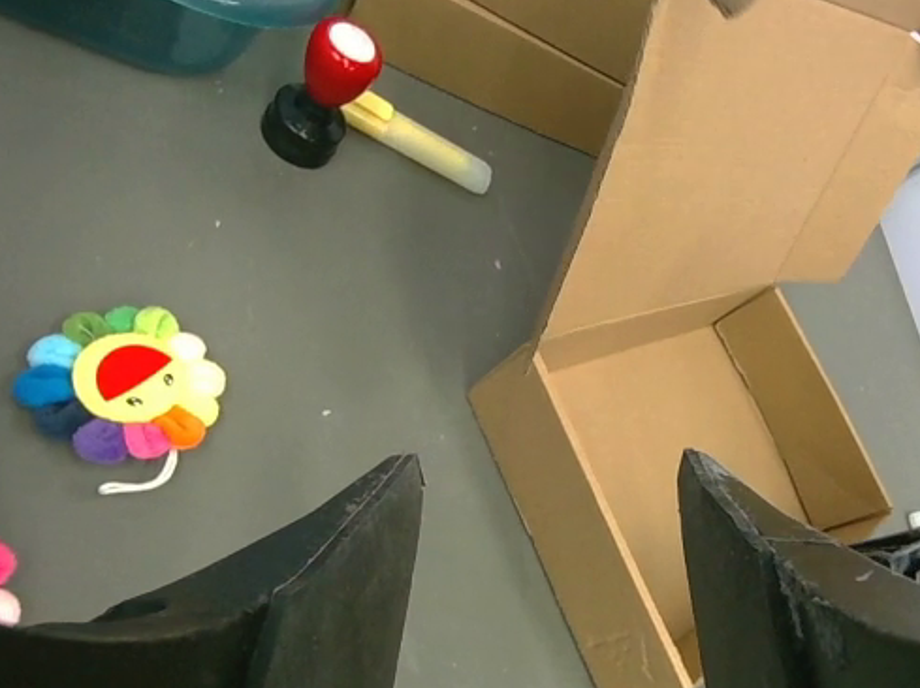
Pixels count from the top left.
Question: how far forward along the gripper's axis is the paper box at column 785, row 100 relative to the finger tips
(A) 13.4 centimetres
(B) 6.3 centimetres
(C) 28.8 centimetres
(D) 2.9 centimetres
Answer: (C) 28.8 centimetres

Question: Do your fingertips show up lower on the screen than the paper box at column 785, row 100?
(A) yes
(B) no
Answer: (A) yes

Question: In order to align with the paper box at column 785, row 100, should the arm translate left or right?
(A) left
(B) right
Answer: (B) right

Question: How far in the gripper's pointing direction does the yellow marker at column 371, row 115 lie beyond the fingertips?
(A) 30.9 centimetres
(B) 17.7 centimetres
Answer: (A) 30.9 centimetres

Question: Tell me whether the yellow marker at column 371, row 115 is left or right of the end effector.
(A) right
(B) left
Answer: (B) left

